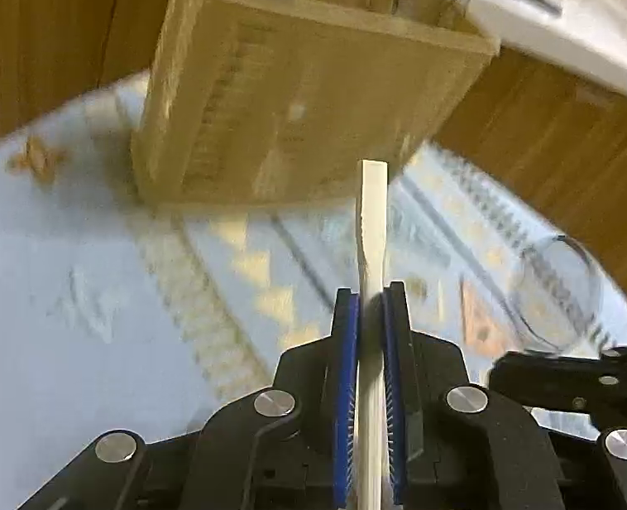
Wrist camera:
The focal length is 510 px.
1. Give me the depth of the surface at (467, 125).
30.4 in
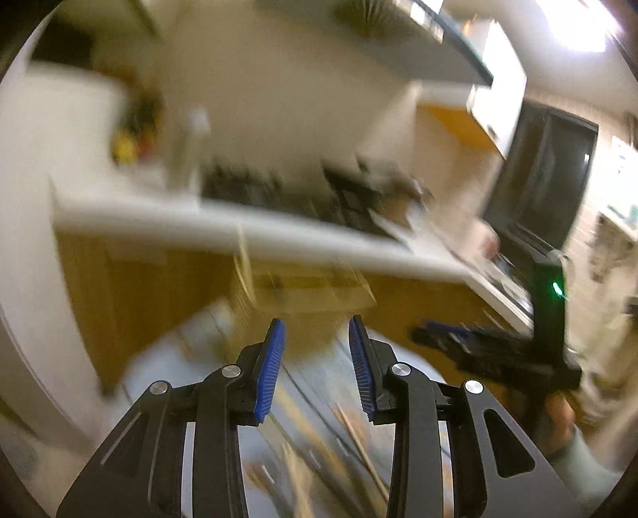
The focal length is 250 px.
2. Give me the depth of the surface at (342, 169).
32.1 in
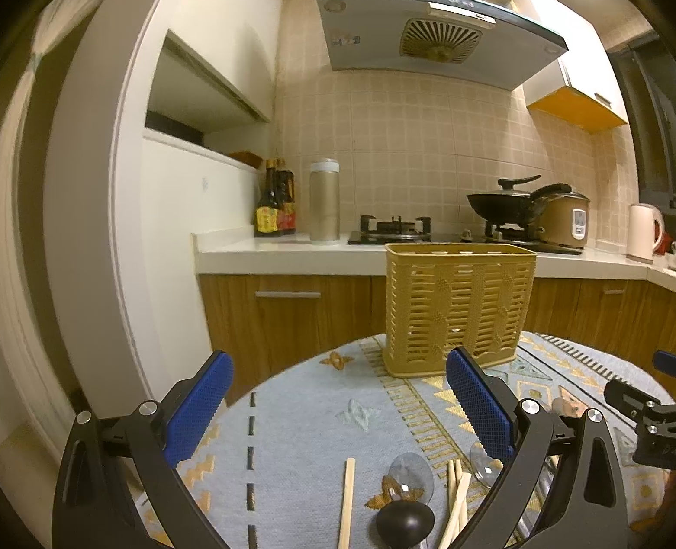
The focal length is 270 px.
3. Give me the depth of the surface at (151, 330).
15.3 in
